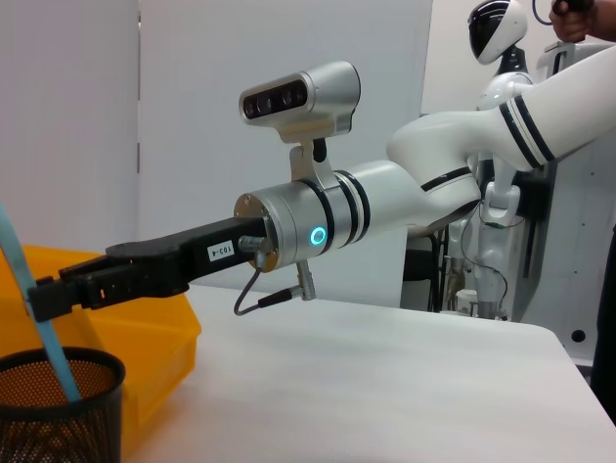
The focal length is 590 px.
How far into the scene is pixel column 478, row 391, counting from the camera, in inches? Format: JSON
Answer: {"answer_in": 23}
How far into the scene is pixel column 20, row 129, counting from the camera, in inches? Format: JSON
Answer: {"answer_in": 24}
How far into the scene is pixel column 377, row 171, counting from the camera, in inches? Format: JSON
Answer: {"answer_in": 18}
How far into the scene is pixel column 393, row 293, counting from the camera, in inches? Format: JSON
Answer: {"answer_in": 34}
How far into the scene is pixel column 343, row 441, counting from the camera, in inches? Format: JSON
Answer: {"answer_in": 19}
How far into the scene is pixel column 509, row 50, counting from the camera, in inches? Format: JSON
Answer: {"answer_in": 81}
